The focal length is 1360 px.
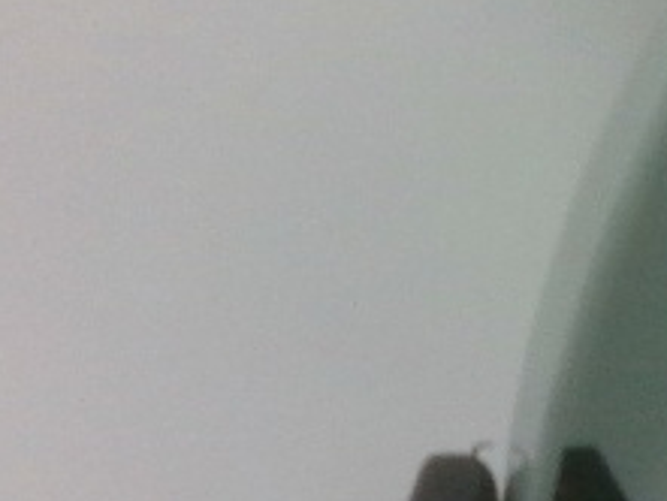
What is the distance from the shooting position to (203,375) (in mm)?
176

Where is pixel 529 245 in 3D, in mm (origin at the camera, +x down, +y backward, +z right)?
(-1, -173, 25)

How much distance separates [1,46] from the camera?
166 mm

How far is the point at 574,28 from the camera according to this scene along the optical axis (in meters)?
0.165

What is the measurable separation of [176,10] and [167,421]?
0.170 feet

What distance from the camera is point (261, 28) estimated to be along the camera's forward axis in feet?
0.542

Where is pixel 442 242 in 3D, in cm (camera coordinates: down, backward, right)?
(-0.1, -17.3, 1.4)

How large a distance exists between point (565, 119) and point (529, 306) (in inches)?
0.98

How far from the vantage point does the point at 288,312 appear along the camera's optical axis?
0.573 feet

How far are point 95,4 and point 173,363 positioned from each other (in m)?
0.045

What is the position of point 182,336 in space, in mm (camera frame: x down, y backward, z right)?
(11, -175, -19)

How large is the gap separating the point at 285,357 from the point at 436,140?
1.33 inches

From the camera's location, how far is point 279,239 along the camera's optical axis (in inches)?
6.78

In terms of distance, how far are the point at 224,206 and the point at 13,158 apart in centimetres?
2.6

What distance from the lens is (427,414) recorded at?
0.178m

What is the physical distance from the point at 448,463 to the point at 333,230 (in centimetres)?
5.9

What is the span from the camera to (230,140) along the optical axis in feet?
0.554

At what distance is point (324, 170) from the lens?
170mm
